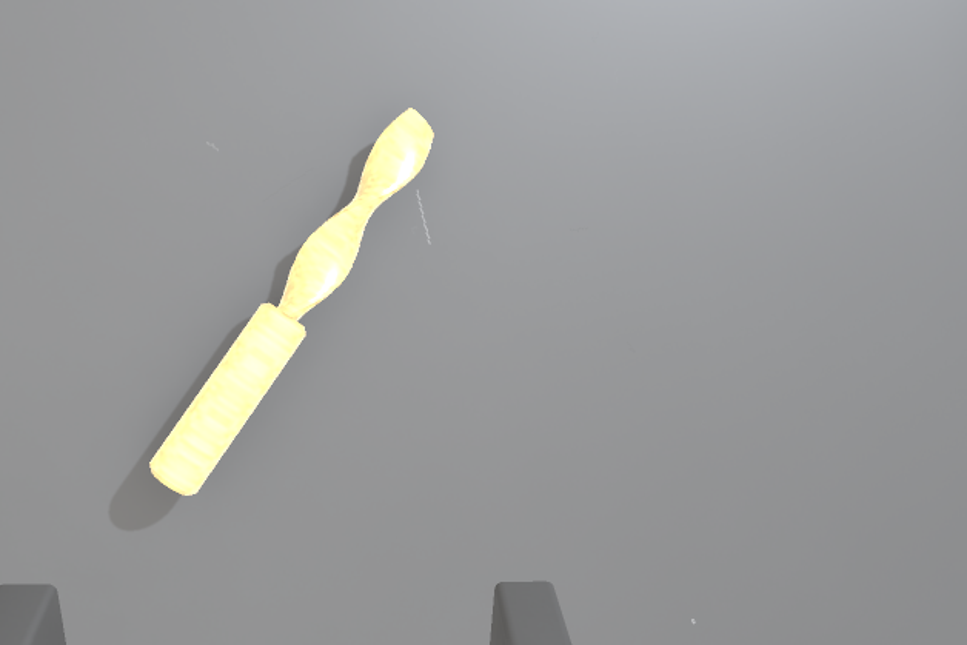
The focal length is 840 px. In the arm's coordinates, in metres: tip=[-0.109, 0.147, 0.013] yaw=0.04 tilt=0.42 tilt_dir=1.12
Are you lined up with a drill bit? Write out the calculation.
Drill bit: at (279, 325)
Where the gripper would land: (256, 546)
Error right in the image ≈ 0.003 m
Error up in the image ≈ 0.040 m
Image right, in the arm's axes = (cos(yaw), sin(yaw)) = (cos(0.04), sin(0.04)) = (0.999, 0.040)
Image up, in the arm's axes = (-sin(yaw), cos(yaw)) = (-0.040, 0.999)
Move = error right · image right + error up · image up = 0.003 · (0.999, 0.040) + 0.040 · (-0.040, 0.999) = (0.001, 0.040) m
Target = tip + move = (-0.109, 0.147) + (0.001, 0.040) = (-0.108, 0.187) m
Length of the move = √(0.001² + 0.040²) = 0.040 m
Lined up (within 0.02 m)? 0.040 ≥ 0.02, so no
